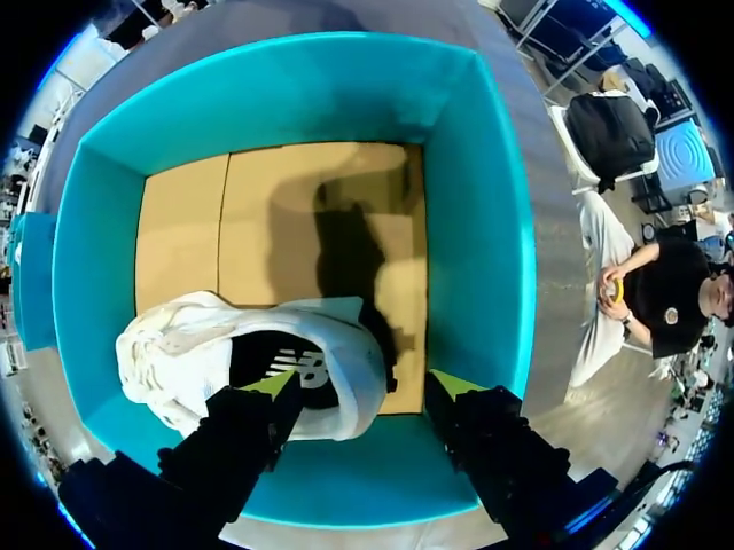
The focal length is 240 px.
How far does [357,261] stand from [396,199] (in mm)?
71

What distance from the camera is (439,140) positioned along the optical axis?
0.573ft

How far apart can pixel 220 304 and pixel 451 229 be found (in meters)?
0.209

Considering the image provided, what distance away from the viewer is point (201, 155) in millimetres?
199

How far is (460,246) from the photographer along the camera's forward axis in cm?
15.6

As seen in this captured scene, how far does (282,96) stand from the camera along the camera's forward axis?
0.139m

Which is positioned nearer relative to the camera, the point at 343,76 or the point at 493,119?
the point at 493,119

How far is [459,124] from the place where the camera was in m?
0.135

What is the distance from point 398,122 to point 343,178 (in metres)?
0.076

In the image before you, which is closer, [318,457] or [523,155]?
[318,457]

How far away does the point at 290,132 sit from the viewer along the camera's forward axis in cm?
19.4

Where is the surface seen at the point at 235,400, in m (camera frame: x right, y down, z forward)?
(-0.050, 0.046, 0.075)

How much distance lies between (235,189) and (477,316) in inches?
9.68

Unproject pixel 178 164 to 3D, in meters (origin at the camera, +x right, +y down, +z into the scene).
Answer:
(-0.226, -0.141, 0.203)

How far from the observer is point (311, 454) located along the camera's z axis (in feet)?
0.498

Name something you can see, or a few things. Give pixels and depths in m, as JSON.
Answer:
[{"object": "box wall", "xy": [482, 229], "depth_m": 0.127}]

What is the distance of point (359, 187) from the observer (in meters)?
0.221
